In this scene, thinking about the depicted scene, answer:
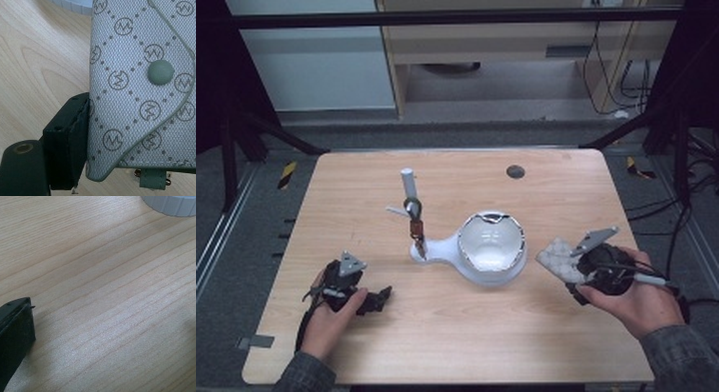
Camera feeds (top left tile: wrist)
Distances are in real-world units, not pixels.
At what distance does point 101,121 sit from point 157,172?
0.104 ft

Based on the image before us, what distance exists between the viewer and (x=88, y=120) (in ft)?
0.29

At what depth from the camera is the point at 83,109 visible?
8.3 cm

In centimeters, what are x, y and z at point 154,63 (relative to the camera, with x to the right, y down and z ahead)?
(2.2, -1.4, 7.9)

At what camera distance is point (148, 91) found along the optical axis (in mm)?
79

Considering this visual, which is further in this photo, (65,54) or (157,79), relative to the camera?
(65,54)

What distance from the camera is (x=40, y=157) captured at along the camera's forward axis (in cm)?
6.6

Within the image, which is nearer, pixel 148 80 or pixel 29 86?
pixel 148 80

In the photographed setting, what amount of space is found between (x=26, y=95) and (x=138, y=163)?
151 mm

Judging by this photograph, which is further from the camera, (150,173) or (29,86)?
(29,86)

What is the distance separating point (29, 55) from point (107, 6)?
0.455ft

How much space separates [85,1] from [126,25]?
0.14 m

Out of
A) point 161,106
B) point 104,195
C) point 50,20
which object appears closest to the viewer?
point 161,106

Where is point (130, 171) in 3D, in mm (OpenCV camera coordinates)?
(31, 70, 196)

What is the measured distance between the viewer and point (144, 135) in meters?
0.08

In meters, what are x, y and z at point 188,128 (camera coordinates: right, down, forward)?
(0.035, 0.012, 0.076)

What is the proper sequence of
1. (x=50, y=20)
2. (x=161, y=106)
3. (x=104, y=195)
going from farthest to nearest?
1. (x=50, y=20)
2. (x=104, y=195)
3. (x=161, y=106)

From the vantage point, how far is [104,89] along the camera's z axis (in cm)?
8.4

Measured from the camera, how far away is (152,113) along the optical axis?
7.7 cm

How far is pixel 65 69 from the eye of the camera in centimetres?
20.8

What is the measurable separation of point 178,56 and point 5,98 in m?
0.17

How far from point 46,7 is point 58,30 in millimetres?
27

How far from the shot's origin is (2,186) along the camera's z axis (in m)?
0.06
